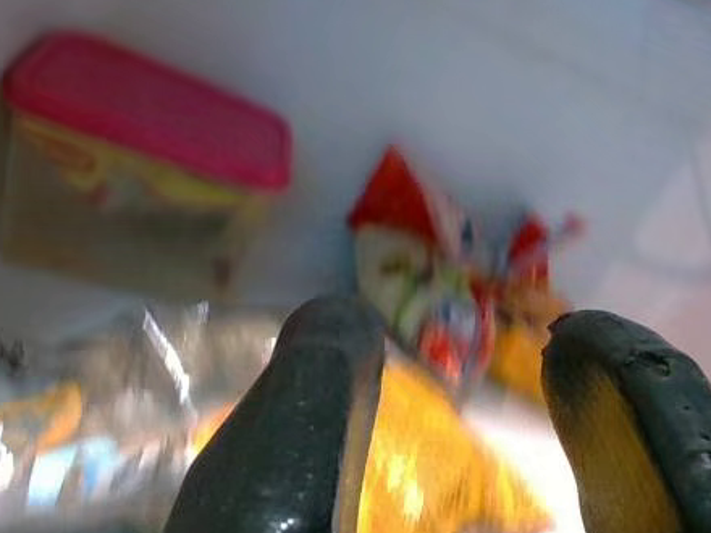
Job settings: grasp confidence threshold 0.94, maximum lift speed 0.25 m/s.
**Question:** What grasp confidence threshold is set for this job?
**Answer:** It is 0.94.

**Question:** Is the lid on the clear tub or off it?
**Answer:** The lid is on the tub, so it looks shut.

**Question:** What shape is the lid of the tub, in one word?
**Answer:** Rectangular

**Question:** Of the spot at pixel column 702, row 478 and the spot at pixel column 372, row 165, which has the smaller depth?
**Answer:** The spot at pixel column 702, row 478

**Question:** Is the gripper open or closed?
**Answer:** The gripper is open, with a gap between its two fingers.

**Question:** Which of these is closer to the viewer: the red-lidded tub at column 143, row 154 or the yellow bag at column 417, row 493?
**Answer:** The yellow bag

